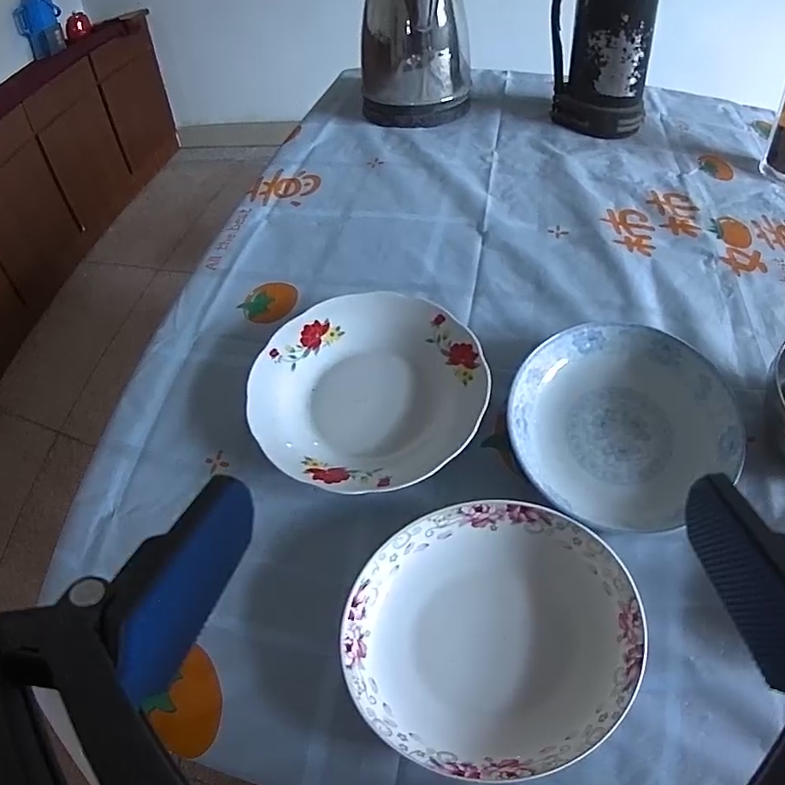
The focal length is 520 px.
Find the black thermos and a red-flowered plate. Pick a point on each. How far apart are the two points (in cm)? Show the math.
Black thermos: pixel (609, 20), depth ≈ 54.8 cm
Red-flowered plate: pixel (369, 392), depth ≈ 39.5 cm
Gap in the image plane ≈ 49.9 cm
Depth gap = 54.8 - 39.5 = 15.3 cm
Straight-line distance = √(gap in the image plane² + depth gap²) = √(49.9² + 15.3²) = 52.2 cm
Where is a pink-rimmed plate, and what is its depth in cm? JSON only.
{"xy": [496, 627], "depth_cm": 28.1}
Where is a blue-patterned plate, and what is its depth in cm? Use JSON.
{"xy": [626, 426], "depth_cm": 37.4}
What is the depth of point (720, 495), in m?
0.096
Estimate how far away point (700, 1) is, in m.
1.510
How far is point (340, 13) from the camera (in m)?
1.759
